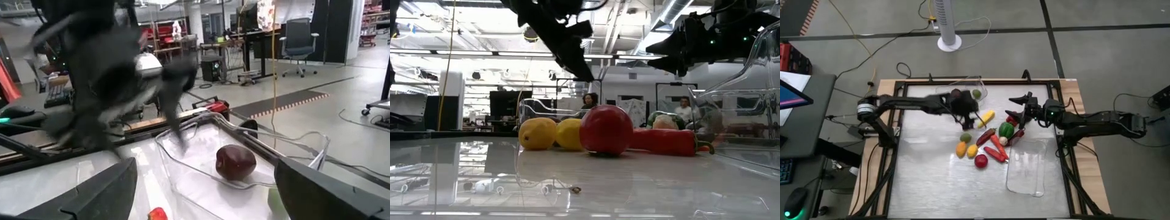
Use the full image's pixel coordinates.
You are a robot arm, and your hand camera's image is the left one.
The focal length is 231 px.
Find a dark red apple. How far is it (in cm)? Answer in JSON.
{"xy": [237, 162], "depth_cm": 40.9}
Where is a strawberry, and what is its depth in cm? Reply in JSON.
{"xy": [157, 218], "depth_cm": 34.9}
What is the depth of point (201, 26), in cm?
516.3
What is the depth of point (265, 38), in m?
5.00
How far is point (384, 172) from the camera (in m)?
1.77
